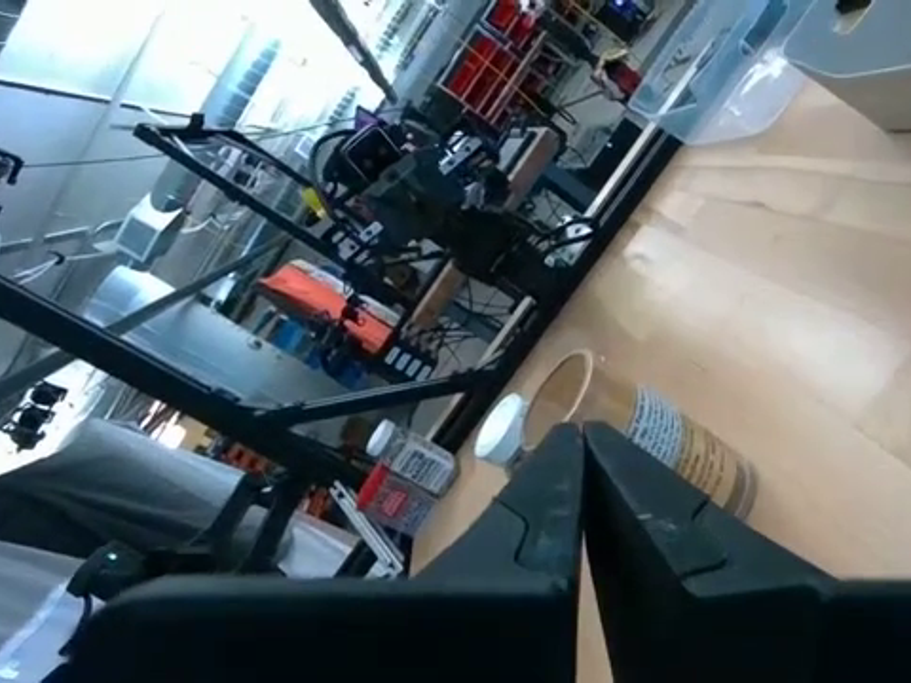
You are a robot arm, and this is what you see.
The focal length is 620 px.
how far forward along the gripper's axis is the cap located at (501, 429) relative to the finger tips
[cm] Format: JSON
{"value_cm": 23.0}
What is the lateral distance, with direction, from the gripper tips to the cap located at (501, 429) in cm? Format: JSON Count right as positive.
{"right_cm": -2.7}
